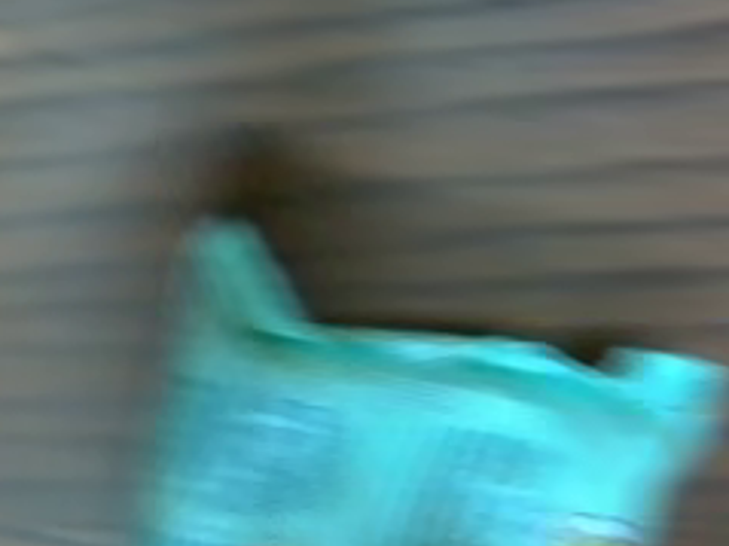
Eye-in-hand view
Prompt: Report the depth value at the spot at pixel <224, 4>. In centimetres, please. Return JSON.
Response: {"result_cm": 15.6}

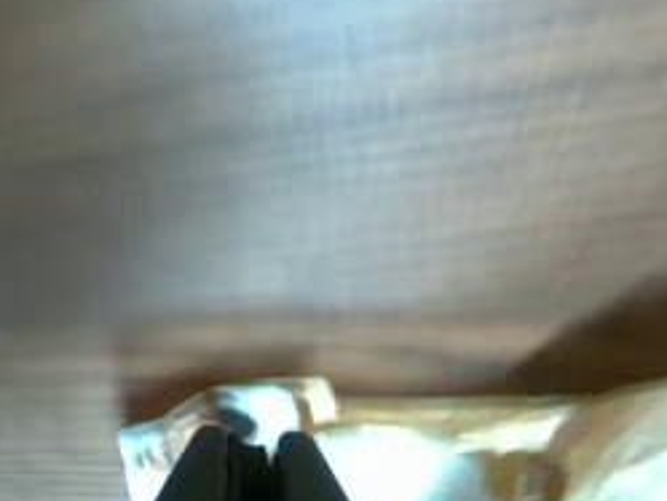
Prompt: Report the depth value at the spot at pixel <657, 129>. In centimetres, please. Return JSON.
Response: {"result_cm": 27.4}

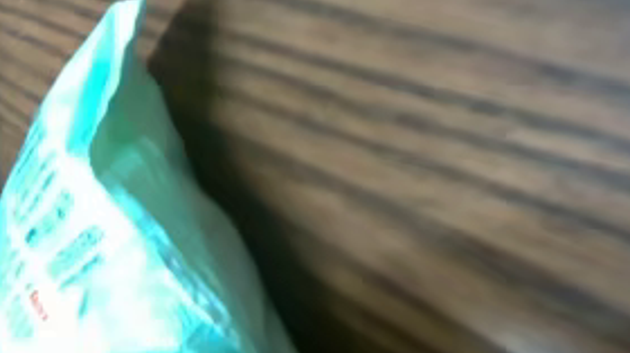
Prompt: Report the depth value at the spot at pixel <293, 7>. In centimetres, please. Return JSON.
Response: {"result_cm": 8.9}

